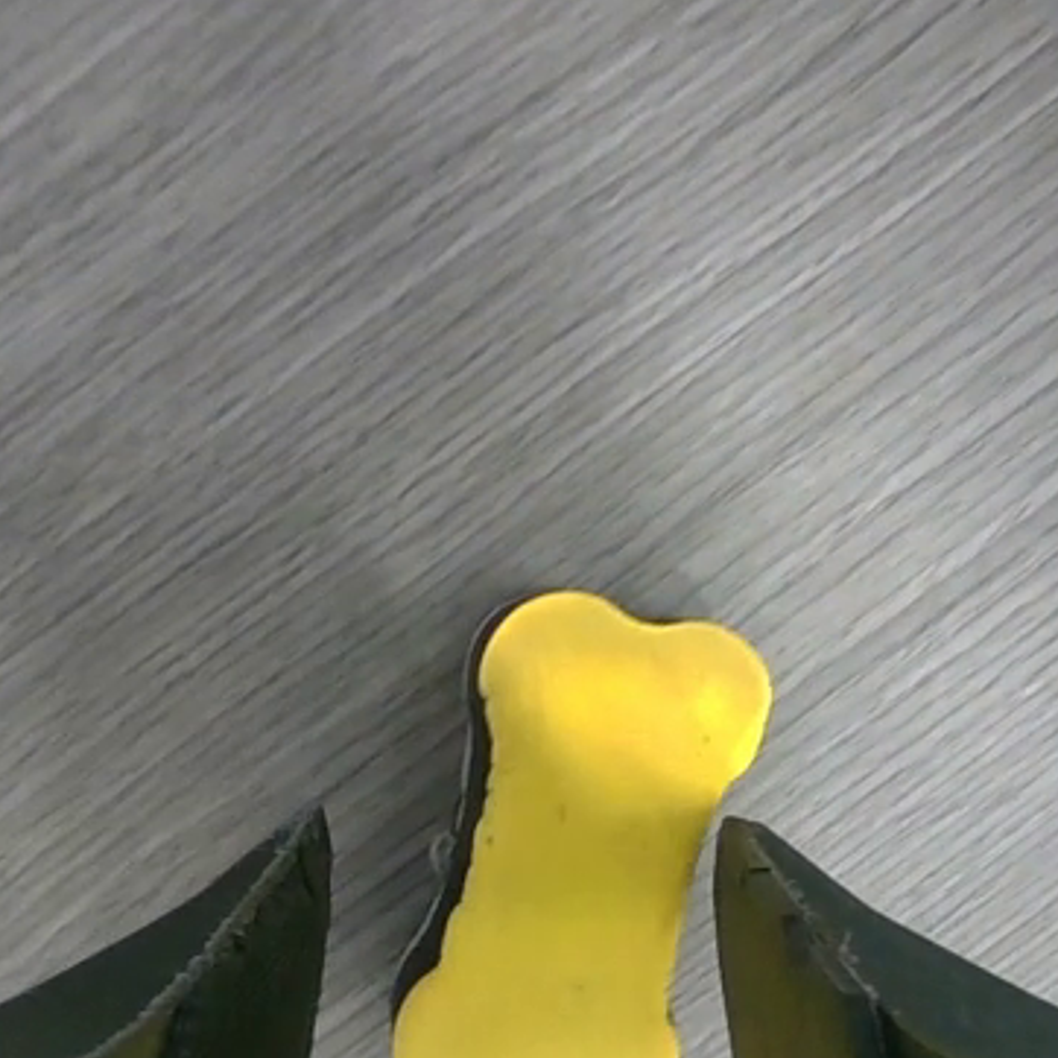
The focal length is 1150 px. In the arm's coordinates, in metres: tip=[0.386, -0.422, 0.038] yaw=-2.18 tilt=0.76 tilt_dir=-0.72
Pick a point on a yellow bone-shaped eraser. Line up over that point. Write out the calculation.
Yellow bone-shaped eraser: at (588, 863)
Spot straight below the gripper: (535, 833)
Offset right in the picture ≈ 0.007 m
Offset up in the picture ≈ -0.003 m
Picture right, in the arm's axes = (cos(yaw), sin(yaw)) = (cos(-2.18), sin(-2.18)) = (-0.572, -0.820)
Picture up, in the arm's axes = (-sin(yaw), cos(yaw)) = (0.820, -0.572)
Move = offset right × picture right + offset up × picture up = 0.007 × (-0.572, -0.820) + (-0.003) × (0.820, -0.572) = (-0.006, -0.004) m
New position = tip + move = (0.386, -0.422) + (-0.006, -0.004) = (0.380, -0.426) m
Distance to move = √((-0.006)² + (-0.004)²) = 0.007 m
Lined up to begin with (within 0.02 m)? 0.007 < 0.02, so yes
